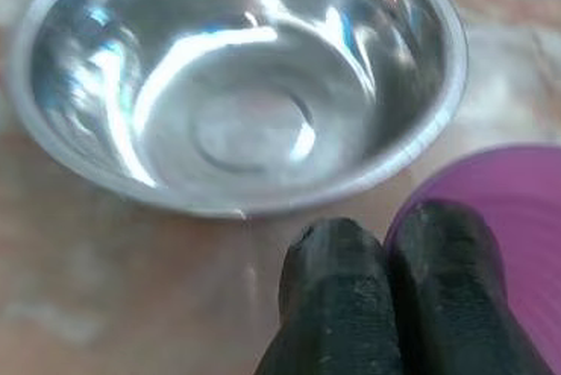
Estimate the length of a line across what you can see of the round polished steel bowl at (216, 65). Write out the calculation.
Actual span ≈ 14.4 cm
Opposite edges: (8, 57), (466, 76)
Span in pixels = √((466 - 8)² + (76 - 57)²) = 458 px
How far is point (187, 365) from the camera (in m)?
0.19
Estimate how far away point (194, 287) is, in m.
0.20
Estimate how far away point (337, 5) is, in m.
0.24
